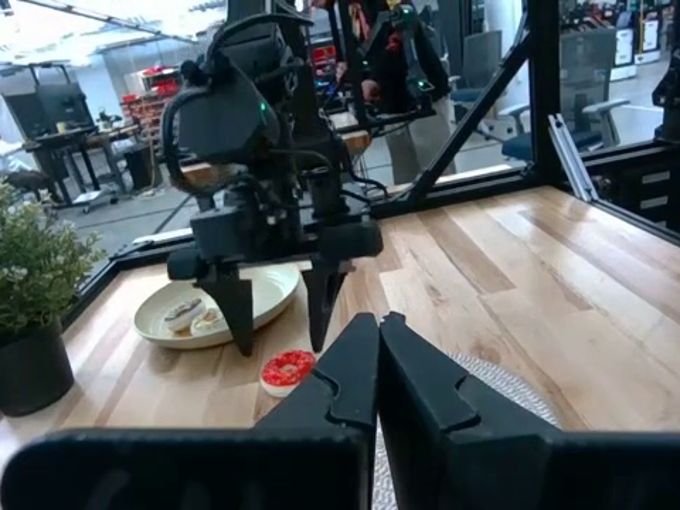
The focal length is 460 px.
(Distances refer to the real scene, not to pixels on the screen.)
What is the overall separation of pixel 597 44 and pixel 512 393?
2.984 metres

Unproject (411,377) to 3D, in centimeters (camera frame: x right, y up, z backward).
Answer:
(1.2, -2.0, -7.5)

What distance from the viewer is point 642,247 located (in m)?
0.515

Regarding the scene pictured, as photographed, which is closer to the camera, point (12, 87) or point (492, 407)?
point (492, 407)

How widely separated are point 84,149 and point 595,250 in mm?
4380

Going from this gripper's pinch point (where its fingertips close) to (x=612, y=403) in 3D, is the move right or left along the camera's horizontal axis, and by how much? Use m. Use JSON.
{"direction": "right", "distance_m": 0.176}

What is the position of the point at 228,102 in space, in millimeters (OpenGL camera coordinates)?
(-78, 107, -322)

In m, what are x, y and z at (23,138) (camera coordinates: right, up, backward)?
(-2.628, 0.971, -3.785)

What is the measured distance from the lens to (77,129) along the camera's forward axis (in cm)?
394.6

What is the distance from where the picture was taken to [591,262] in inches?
19.78

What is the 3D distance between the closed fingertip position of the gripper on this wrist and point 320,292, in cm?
27.0

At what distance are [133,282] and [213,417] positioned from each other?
1.428 ft

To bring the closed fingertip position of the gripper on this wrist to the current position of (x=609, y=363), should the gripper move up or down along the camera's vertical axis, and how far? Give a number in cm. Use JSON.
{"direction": "down", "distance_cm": 6.3}

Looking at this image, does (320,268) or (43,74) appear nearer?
(320,268)

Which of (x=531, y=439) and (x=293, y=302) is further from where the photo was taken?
(x=293, y=302)

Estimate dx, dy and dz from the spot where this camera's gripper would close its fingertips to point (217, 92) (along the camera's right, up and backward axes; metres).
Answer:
(-0.097, 0.134, -0.214)

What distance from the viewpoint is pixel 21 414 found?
1.423 feet

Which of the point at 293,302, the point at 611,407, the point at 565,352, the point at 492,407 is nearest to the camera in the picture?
the point at 492,407

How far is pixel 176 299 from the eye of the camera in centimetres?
60.4

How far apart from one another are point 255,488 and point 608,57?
10.644 feet

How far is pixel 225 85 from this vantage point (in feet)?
1.062

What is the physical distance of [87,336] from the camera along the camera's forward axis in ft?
1.895

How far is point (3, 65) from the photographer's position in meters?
3.711

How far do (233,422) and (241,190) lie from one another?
0.185 meters

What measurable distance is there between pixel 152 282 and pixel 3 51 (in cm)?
418.9

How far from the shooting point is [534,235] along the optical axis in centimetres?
60.2

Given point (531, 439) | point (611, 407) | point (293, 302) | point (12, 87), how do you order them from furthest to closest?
point (12, 87), point (293, 302), point (611, 407), point (531, 439)
